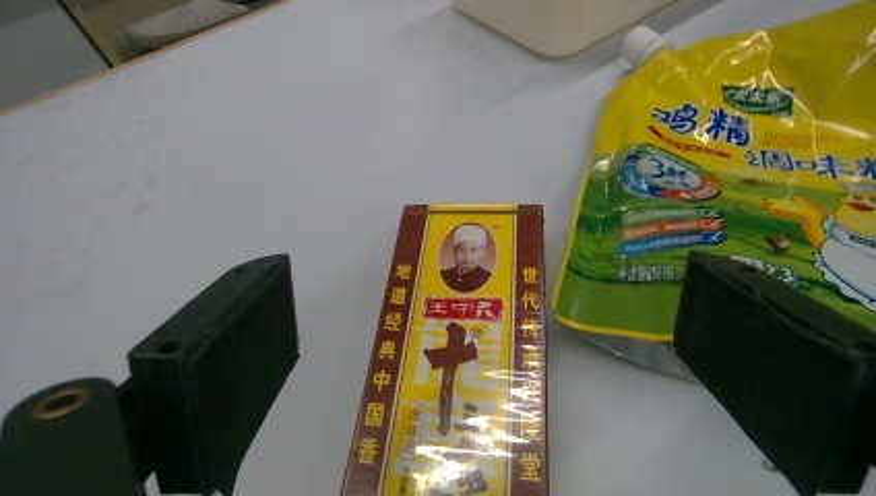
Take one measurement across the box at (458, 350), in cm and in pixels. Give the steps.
True size ≈ 5.7 cm
Edge pixels: (372, 350), (544, 350)
Size in the image = 544 - 372 = 172 px
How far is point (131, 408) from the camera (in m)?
0.06
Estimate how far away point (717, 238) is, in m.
0.15
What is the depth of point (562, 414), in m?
0.15
